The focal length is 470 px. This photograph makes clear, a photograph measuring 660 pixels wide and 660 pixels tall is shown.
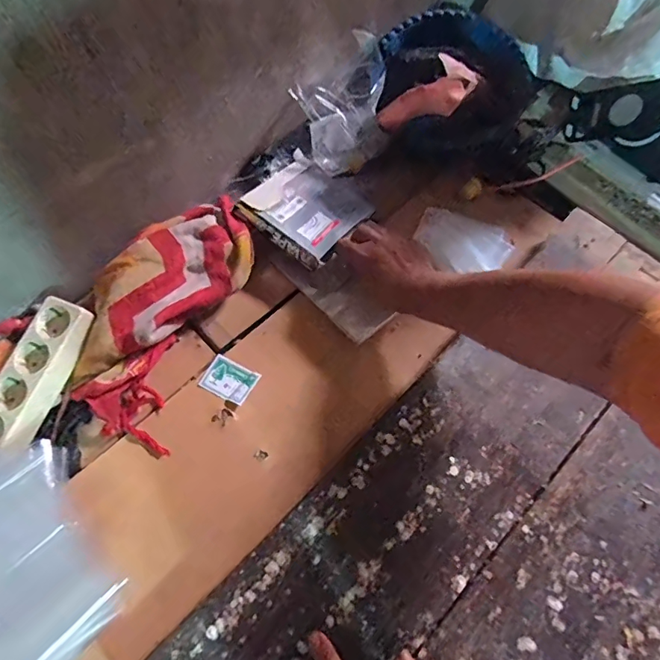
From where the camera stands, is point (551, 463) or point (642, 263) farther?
point (642, 263)

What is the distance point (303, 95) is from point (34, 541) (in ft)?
2.002

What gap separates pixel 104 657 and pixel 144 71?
562 millimetres

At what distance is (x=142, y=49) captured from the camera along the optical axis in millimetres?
443

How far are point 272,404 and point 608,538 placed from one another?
37.4cm

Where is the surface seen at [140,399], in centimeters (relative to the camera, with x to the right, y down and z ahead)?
(-22.3, 8.2, 55.8)

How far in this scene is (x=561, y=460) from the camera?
0.503 m

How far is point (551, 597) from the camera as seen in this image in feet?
1.473

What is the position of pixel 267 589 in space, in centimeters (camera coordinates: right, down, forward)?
(-6.0, 25.0, 45.7)

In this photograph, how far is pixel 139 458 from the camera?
1.751 feet

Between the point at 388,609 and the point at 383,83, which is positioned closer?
the point at 388,609

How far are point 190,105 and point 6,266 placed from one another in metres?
0.267

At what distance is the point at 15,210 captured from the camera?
1.558ft

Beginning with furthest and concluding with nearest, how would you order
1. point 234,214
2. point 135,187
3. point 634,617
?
point 234,214 > point 135,187 > point 634,617

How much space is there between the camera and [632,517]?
0.478 meters

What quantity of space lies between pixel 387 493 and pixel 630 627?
247mm

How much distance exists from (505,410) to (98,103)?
1.710 ft

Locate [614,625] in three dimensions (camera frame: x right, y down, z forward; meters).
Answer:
(0.262, 0.272, 0.437)

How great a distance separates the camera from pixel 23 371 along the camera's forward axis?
53.7 cm

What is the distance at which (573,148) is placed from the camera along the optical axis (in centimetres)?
69.0

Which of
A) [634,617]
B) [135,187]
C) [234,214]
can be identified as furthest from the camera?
[234,214]

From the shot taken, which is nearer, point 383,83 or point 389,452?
point 389,452

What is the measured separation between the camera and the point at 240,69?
53.1 centimetres
